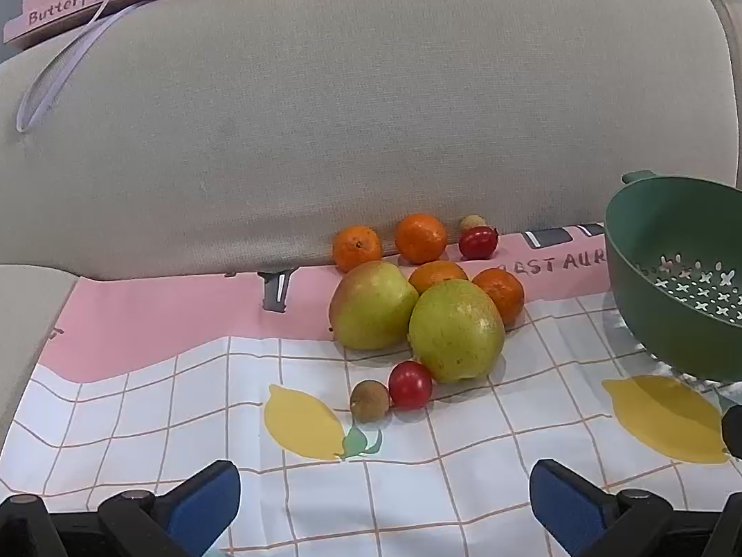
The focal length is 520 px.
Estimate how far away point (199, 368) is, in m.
0.366
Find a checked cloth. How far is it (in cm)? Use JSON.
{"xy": [451, 492], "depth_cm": 29.9}
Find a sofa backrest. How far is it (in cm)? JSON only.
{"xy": [347, 125], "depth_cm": 44.9}
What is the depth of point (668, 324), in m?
0.298
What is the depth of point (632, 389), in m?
0.338
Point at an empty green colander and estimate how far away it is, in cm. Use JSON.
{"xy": [721, 280], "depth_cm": 40.0}
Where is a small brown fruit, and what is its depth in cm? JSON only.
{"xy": [369, 400], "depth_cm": 33.6}
